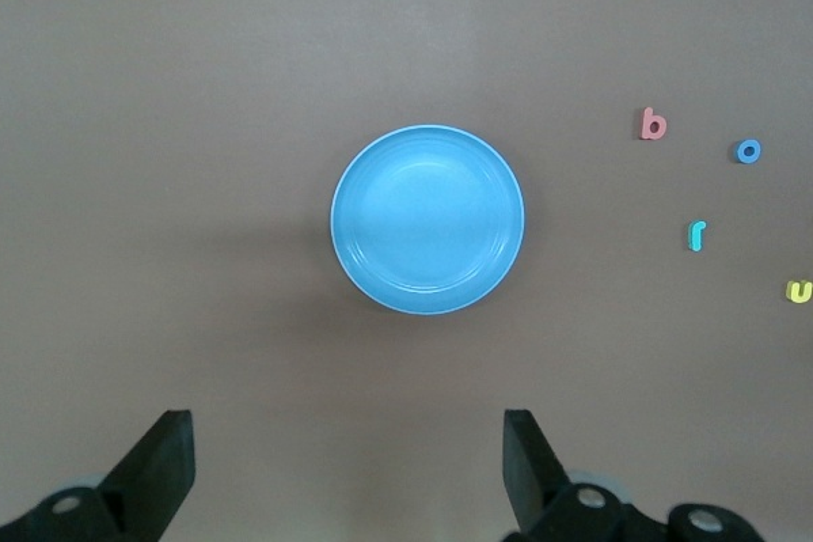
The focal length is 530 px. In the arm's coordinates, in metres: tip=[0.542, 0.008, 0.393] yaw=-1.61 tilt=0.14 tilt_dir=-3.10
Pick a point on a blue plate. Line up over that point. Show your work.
Blue plate: pixel (428, 201)
Where the gripper would land: (368, 196)
Offset right in the picture ≈ 0.062 m
Offset up in the picture ≈ -0.007 m
Picture right, in the arm's axes = (cos(yaw), sin(yaw)) = (cos(-1.61), sin(-1.61)) = (-0.039, -0.999)
Picture up, in the arm's axes = (-sin(yaw), cos(yaw)) = (0.999, -0.039)
Move = offset right × picture right + offset up × picture up = 0.062 × (-0.039, -0.999) + (-0.007) × (0.999, -0.039) = (-0.009, -0.062) m
Goal = tip + move = (0.542, 0.008) + (-0.009, -0.062) = (0.533, -0.054) m
Length of the move = √((-0.009)² + (-0.062)²) = 0.063 m
Lined up before moving (within 0.02 m)? 0.063 ≥ 0.02, so no
